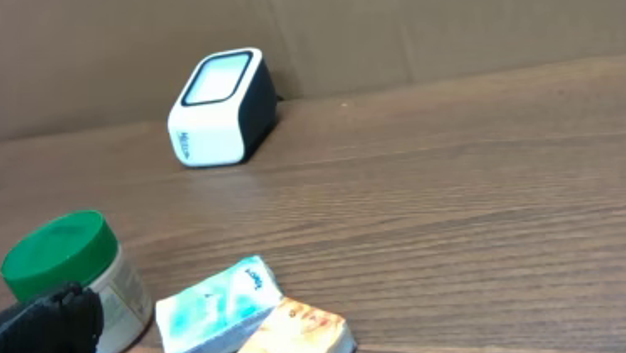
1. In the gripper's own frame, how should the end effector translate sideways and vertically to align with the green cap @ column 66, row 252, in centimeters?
left by 20.0 cm, down by 15.3 cm
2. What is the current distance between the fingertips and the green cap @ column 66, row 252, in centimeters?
32.1 cm
